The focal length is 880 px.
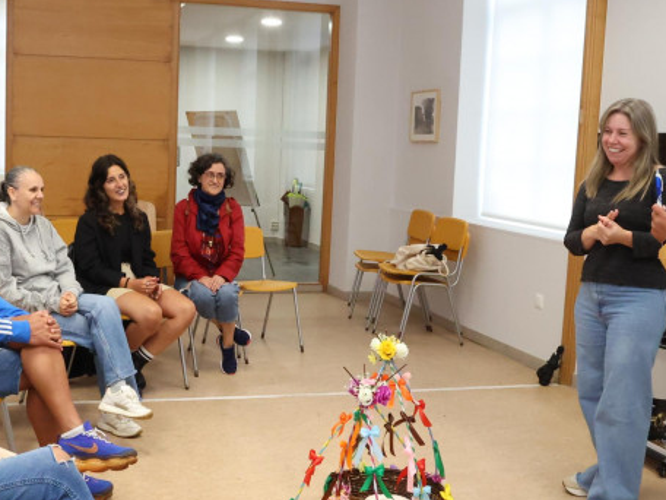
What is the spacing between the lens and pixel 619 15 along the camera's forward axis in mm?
4985

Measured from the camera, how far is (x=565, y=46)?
5.93 metres

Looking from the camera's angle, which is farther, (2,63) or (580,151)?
(2,63)

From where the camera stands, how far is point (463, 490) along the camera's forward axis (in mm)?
3683

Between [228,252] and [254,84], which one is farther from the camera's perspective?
[254,84]

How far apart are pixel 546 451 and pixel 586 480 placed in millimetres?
548

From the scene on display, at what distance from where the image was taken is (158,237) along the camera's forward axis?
581 centimetres

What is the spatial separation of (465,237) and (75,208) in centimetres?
335

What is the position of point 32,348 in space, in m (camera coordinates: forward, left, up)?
(3.46, 1.21, -0.40)

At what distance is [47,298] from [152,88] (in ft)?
12.9

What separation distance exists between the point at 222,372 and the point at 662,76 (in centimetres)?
293

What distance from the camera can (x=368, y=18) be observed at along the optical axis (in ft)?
25.8

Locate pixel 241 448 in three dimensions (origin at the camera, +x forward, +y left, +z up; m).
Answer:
(4.03, 0.42, -0.91)

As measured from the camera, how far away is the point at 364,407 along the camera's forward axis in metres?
2.97

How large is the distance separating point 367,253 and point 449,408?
2.59 metres

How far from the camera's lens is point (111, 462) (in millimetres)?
2848

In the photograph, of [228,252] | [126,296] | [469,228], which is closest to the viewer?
[126,296]

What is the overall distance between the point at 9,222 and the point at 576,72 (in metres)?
3.65

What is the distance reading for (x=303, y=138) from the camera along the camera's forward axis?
8345 mm

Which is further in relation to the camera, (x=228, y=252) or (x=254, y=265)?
(x=254, y=265)

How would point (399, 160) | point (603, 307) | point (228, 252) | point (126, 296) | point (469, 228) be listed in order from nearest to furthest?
point (603, 307)
point (126, 296)
point (228, 252)
point (469, 228)
point (399, 160)

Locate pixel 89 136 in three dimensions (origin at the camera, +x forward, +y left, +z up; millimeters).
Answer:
(7552, 2122, 990)

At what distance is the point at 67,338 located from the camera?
4.09 metres
